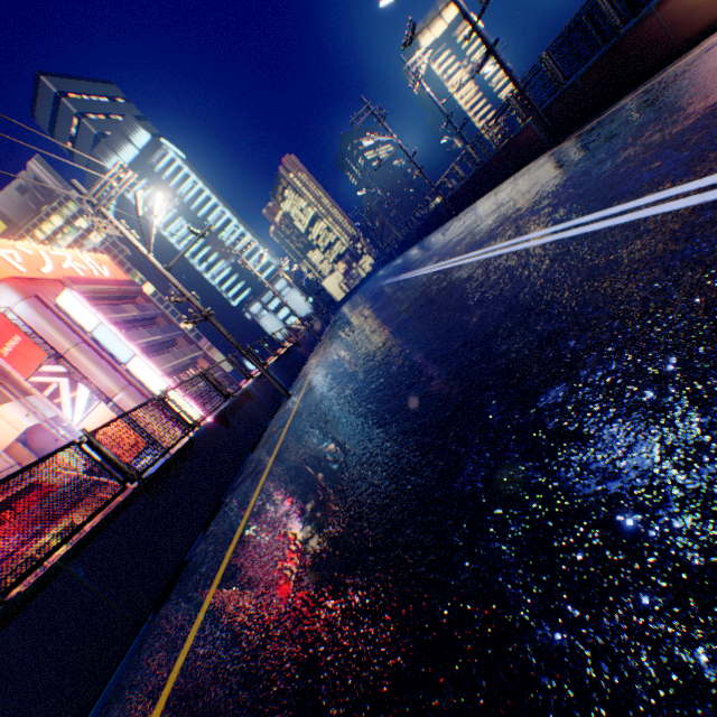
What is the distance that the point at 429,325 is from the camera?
19.5ft

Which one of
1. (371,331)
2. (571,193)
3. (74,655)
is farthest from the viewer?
(371,331)

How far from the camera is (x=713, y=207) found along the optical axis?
99.2 inches

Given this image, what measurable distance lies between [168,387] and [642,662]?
3213cm

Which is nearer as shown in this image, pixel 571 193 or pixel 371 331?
pixel 571 193

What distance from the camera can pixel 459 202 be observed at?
24.0 m

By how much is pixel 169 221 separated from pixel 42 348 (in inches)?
2338

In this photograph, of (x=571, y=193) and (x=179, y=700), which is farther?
(x=571, y=193)

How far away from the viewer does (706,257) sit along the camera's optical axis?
85.0 inches

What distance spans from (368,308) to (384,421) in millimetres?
15186

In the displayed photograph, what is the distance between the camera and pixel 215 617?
3244 mm

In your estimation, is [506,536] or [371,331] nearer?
[506,536]

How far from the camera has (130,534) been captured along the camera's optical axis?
520cm

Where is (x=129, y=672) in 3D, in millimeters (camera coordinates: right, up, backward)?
(-2385, -3272, -3732)

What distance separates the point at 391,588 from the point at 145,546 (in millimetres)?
4918

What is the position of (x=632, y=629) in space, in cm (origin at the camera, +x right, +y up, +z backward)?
(82, -81, -108)

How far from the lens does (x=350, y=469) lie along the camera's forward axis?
11.9ft

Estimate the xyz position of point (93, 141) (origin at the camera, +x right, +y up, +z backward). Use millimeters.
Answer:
(-57508, 47052, -77812)

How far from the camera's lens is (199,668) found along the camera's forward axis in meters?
2.75

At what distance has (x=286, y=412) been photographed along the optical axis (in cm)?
1051

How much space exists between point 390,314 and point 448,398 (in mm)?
7554

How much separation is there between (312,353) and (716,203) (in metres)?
22.5

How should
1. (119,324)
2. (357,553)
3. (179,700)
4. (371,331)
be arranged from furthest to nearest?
(119,324)
(371,331)
(179,700)
(357,553)
